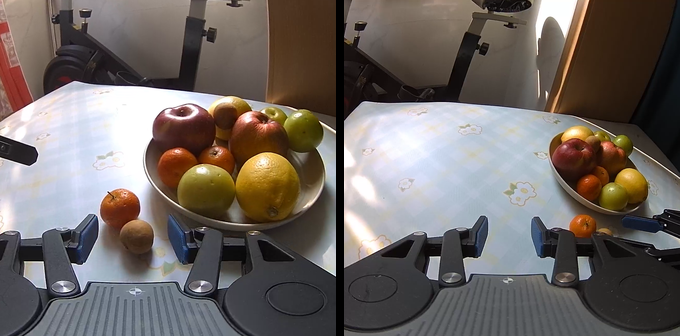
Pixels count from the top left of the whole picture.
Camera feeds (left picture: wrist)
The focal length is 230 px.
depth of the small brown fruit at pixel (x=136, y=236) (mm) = 170
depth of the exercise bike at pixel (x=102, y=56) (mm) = 894
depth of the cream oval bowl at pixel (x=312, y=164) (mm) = 193
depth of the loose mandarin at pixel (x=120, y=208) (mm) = 191
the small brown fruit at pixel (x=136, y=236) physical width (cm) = 2.7
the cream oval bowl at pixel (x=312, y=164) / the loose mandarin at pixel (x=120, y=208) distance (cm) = 20.3
